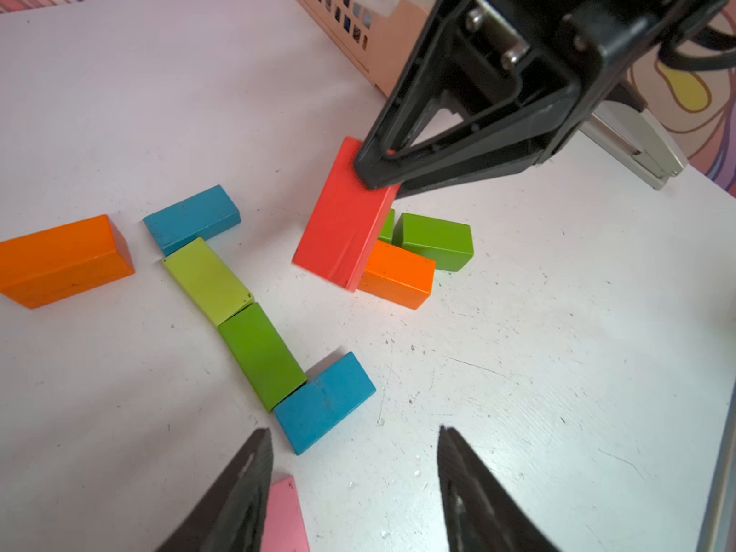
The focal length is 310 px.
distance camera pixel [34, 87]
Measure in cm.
25.3 cm.
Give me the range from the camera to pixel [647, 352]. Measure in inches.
11.4 in.
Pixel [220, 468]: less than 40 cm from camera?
Yes.
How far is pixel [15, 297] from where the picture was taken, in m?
0.170 m.
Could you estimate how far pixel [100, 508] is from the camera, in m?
0.154 m.
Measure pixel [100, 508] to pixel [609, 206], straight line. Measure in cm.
50.6 cm.
